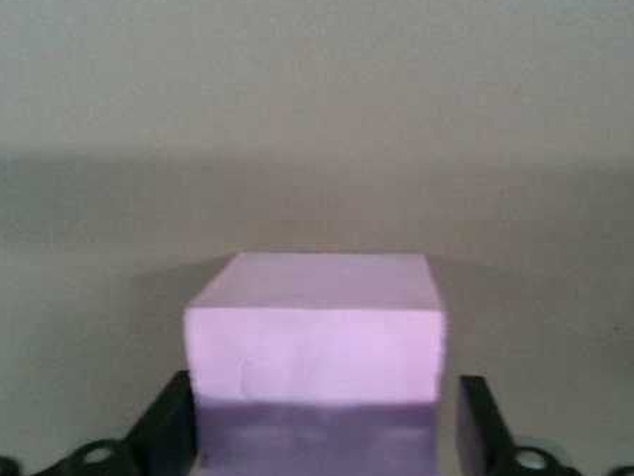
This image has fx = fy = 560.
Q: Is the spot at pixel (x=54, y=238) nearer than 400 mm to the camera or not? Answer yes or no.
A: Yes
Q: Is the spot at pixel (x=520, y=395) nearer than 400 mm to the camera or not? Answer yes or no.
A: Yes
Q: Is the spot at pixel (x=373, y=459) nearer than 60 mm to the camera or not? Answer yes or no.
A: No
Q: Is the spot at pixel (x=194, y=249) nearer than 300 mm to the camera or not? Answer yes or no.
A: Yes
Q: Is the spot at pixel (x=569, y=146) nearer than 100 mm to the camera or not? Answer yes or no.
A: No
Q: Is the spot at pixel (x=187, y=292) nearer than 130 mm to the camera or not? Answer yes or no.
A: No
